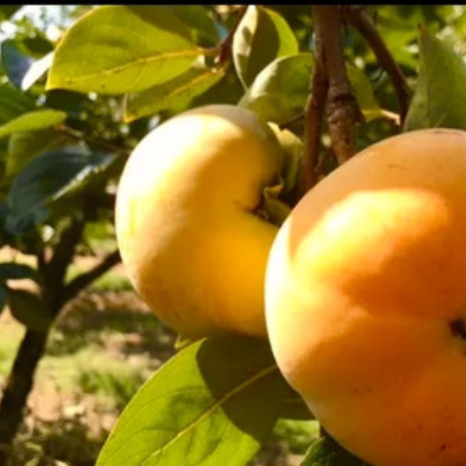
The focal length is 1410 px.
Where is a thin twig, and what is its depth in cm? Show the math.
Location: (314, 124)
Endpoints: (306, 191), (319, 48)
Apparent size = √((319 - 306)² + (191 - 48)²) = 144 px
Real size ≈ 3.7 cm
Distance = focal length × real size / apparent size = 1410 × 3.7 / 144 = 36.2 cm
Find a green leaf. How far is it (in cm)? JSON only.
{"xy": [186, 433], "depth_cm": 36.6}
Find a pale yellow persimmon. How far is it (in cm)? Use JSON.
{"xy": [434, 301], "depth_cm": 29.9}
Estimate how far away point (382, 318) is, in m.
0.30
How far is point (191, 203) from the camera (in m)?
0.34
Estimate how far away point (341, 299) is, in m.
0.30
